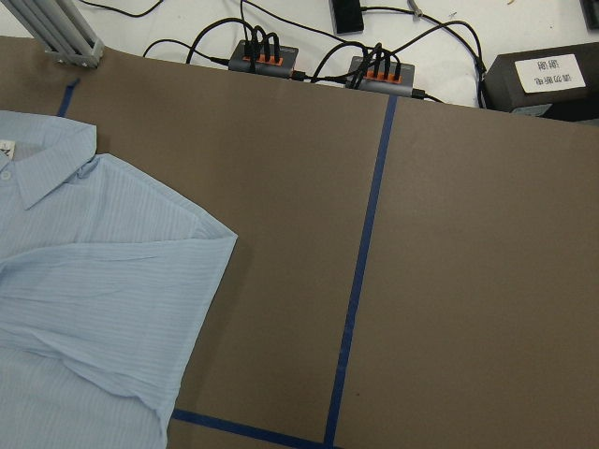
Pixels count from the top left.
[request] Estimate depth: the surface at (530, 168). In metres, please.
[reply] Roughly 0.490 m from the viewpoint.
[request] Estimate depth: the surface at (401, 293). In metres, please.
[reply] 0.460 m.
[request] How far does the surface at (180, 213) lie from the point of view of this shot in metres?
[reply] Roughly 0.495 m from the viewpoint.
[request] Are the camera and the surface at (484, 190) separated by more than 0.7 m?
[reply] no
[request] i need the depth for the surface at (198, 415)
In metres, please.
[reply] Maybe 0.435 m.
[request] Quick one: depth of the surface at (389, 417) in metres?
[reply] Approximately 0.426 m.
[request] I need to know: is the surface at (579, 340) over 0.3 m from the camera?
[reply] yes
